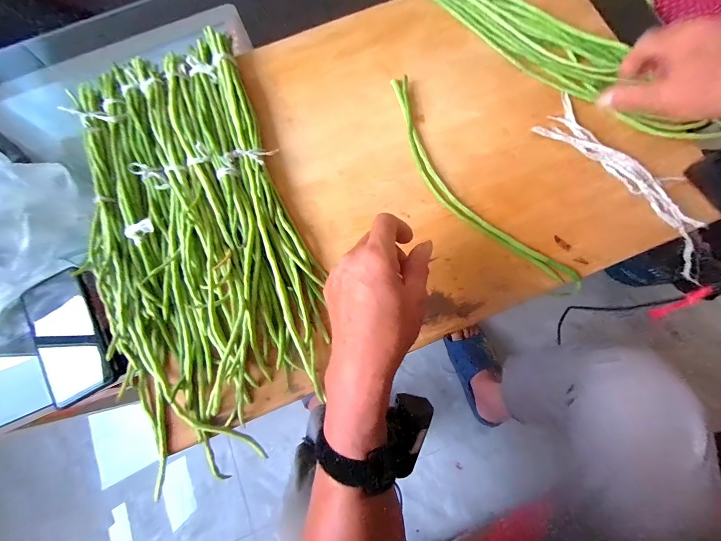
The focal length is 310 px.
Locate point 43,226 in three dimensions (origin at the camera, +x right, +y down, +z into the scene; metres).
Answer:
(-0.406, -0.056, 0.400)

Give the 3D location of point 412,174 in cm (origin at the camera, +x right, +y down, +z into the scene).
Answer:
(7.1, -13.0, 42.4)

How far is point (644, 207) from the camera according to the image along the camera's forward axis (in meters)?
0.401

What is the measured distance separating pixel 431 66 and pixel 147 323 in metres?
0.510

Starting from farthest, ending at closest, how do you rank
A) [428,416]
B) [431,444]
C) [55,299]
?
[431,444]
[55,299]
[428,416]

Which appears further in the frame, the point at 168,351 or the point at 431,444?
the point at 431,444

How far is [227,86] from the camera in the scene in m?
0.438

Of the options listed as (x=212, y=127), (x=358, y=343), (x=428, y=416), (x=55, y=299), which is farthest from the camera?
(x=55, y=299)

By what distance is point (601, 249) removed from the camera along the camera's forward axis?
39.1cm

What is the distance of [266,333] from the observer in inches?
14.72

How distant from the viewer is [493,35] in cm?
46.4

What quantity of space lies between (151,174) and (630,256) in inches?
24.38

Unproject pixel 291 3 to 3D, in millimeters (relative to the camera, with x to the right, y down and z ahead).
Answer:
(-183, -705, 828)

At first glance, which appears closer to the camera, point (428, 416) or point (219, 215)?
point (428, 416)

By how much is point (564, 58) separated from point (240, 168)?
0.480 m

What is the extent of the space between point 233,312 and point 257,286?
1.73 inches

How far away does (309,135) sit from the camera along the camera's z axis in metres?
0.439

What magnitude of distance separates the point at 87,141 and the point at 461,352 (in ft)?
2.649

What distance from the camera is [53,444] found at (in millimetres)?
700

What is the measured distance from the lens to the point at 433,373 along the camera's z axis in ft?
2.555

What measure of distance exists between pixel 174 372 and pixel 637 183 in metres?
0.620

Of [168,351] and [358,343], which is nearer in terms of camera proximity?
[358,343]

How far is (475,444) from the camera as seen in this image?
0.758 meters
